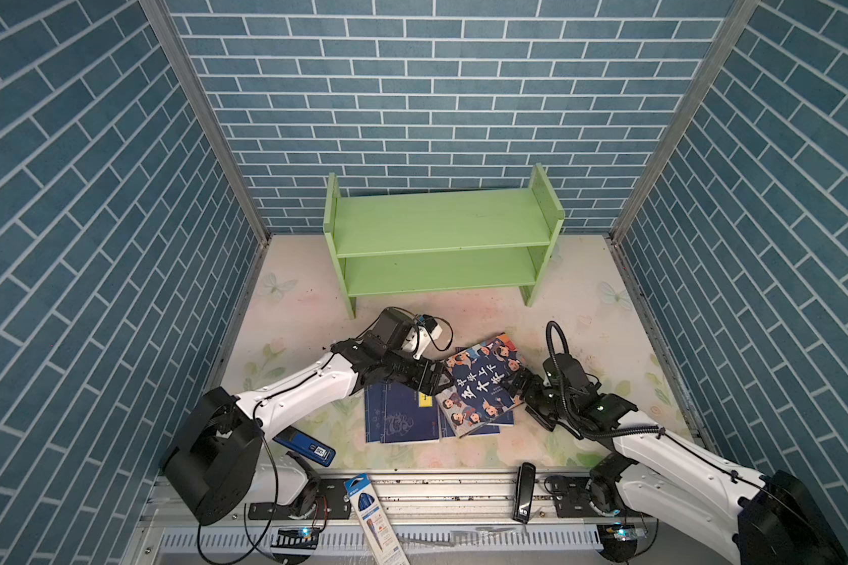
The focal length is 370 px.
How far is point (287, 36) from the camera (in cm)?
83.0
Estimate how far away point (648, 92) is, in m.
0.917
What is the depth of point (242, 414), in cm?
45.0
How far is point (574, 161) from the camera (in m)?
1.073
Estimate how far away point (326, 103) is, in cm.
94.3
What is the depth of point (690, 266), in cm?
93.8
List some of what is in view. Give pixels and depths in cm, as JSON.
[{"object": "green two-tier shelf", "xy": [390, 244], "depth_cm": 82.9}]
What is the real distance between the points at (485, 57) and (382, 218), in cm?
44.0
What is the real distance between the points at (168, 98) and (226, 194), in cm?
29.6
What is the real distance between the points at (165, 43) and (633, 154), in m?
1.197
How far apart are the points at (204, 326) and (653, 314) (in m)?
1.253
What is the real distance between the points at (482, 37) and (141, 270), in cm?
86.7
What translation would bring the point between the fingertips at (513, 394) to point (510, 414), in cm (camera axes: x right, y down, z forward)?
-1.1, 3.9, -1.8
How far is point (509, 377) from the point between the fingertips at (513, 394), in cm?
6.5
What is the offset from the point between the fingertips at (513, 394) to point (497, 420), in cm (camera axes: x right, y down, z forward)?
-4.3, 4.5, -3.6
